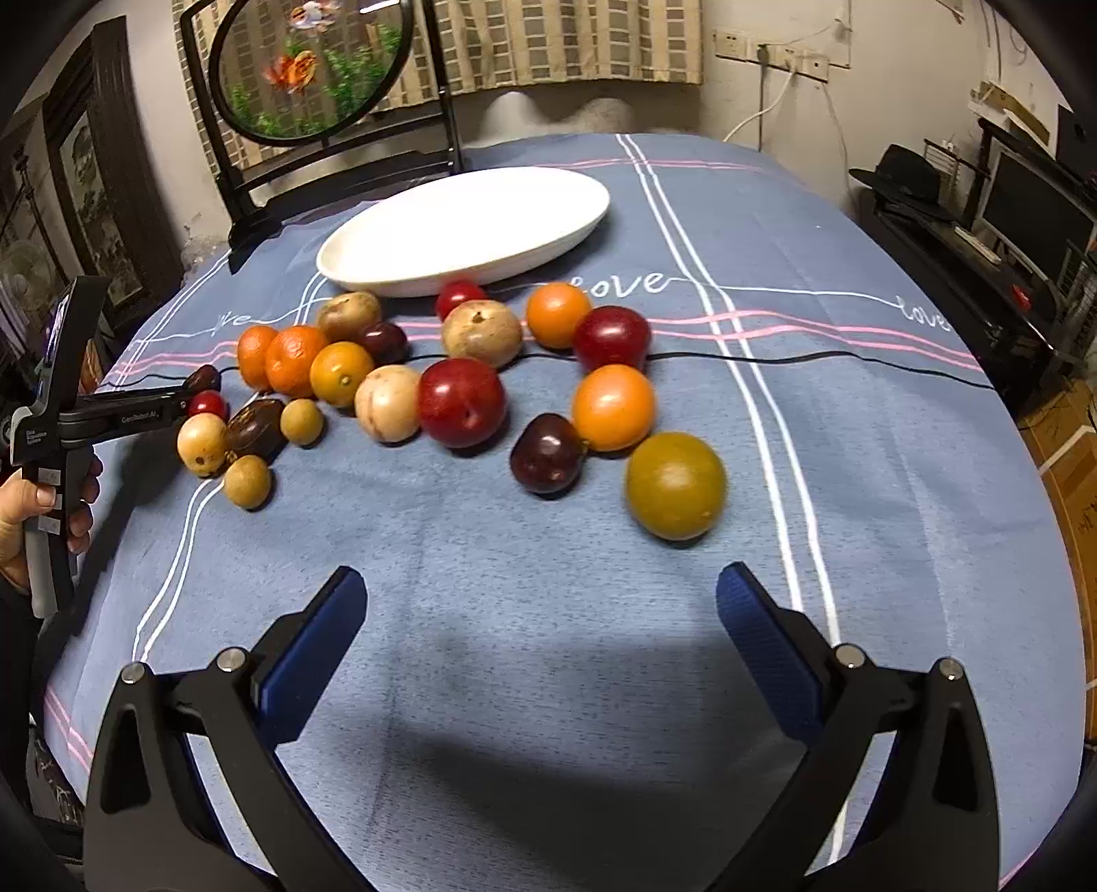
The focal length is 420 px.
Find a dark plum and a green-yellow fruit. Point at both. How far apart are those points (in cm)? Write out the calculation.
Dark plum: pixel (546, 452), depth ≈ 16.1 cm
Green-yellow fruit: pixel (676, 484), depth ≈ 13.6 cm
Difference across the image ≈ 4.4 cm
Depth difference = 16.1 - 13.6 = 2.5 cm
Distance = sqrt(difference across the image^2 + depth difference^2) = sqrt(4.4^2 + 2.5^2) = 5.1 cm
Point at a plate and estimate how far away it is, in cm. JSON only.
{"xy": [466, 229], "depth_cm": 34.7}
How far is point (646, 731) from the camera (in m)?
0.111
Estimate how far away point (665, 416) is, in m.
0.192
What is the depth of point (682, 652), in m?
0.127
